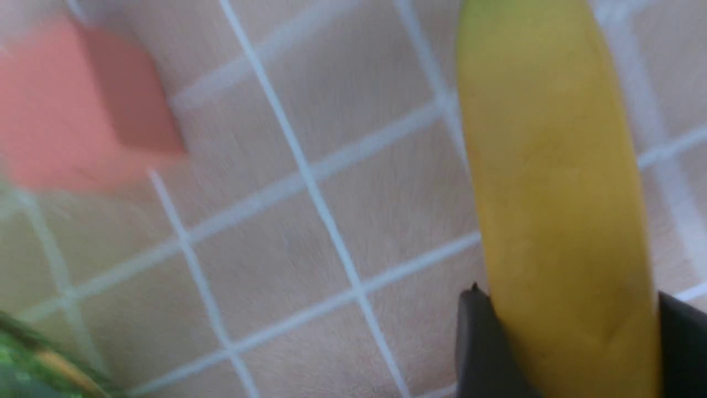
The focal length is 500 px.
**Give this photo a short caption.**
Yellow banana-like object between gripper fingers

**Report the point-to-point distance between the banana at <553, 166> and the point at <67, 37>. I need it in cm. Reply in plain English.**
The segment joining the banana at <553, 166> and the point at <67, 37> has a length of 14.3 cm.

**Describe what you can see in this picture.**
A long yellow object with a greenish end sits between dark gripper fingers above a surface with pale grid lines, with a reddish block and something green at the left.

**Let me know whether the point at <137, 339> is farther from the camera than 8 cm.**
yes

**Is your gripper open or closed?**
It looks closed around an object, with the fingers held apart by it.

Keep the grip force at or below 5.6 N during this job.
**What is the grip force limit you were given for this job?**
5.6 N

